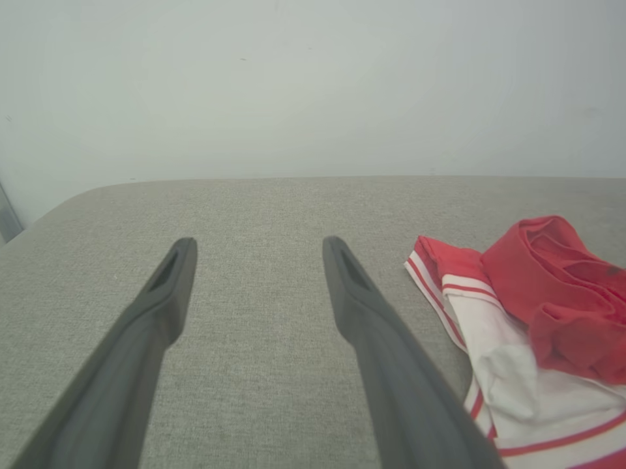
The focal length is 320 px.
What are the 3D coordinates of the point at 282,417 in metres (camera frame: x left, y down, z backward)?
(0.018, 0.110, -0.192)

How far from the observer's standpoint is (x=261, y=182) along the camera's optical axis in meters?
0.480

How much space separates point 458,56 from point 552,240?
47.9cm

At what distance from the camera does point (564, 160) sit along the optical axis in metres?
0.682

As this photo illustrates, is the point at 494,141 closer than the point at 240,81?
No

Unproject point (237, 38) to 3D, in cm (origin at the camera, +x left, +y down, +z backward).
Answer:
(13.0, -34.5, -53.0)

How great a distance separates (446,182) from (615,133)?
45.8 centimetres

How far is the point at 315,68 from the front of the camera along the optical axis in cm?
56.4

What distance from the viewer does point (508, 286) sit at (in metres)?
0.223

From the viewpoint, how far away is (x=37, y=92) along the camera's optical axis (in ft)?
1.806

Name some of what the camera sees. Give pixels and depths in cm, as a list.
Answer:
- garment (559, 326): 16.8 cm

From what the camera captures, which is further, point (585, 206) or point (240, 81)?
point (240, 81)

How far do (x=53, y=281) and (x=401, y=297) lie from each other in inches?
12.69

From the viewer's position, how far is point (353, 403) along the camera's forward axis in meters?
0.202

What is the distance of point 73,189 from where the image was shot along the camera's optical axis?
2.191 feet

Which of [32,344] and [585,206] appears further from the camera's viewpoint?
[585,206]

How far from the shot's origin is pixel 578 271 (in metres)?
0.214

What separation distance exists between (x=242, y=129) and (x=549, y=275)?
0.551 meters
